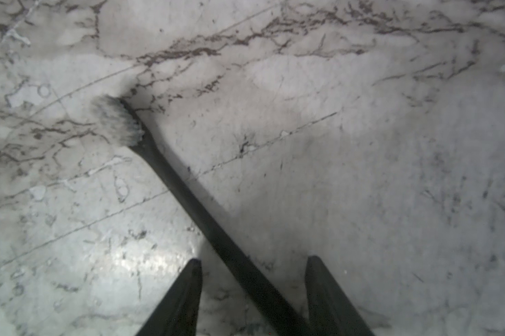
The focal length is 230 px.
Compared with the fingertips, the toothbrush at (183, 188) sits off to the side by three centimetres left.
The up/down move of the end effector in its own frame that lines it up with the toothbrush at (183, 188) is three centimetres up.
